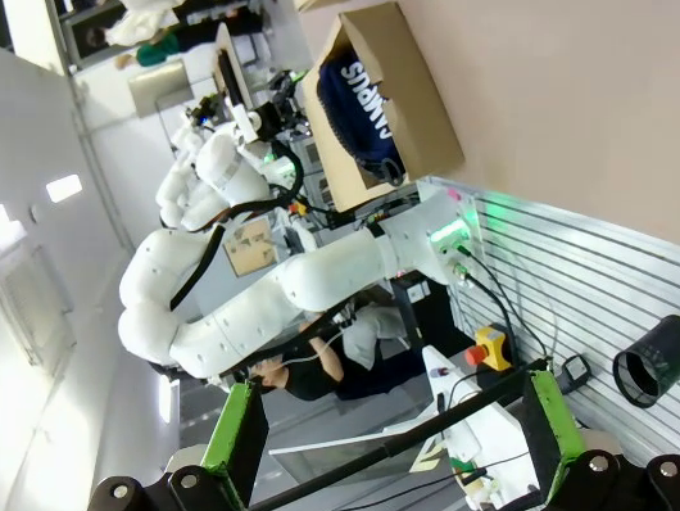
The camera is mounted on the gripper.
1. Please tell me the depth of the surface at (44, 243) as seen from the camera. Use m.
3.155 m.
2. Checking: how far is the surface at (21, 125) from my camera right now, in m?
3.297 m.
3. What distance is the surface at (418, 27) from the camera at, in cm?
55.1 cm.
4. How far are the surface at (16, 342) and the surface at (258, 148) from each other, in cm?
219.6 cm.
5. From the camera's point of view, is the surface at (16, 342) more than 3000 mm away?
Nope.
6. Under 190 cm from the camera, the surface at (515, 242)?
Yep.
